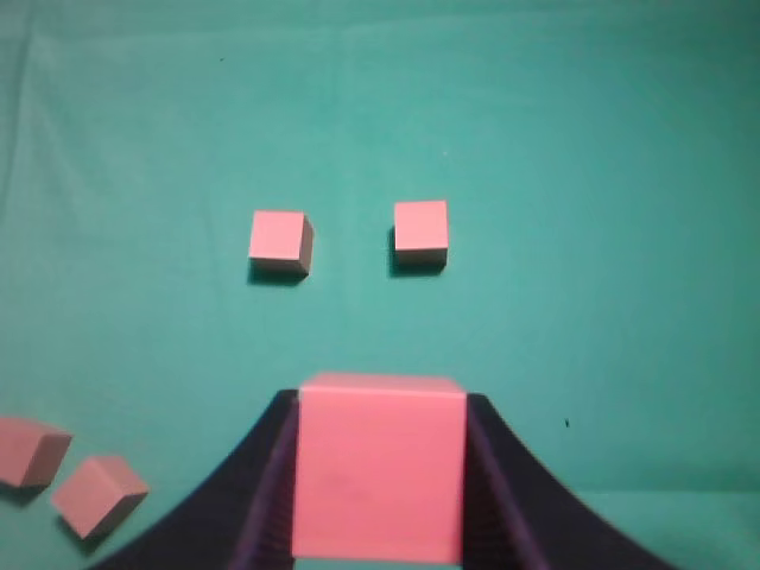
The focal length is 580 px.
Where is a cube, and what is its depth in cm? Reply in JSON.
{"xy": [103, 489], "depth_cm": 31.2}
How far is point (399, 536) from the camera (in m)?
0.10
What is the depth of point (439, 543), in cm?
10.4
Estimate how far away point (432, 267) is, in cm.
36.0
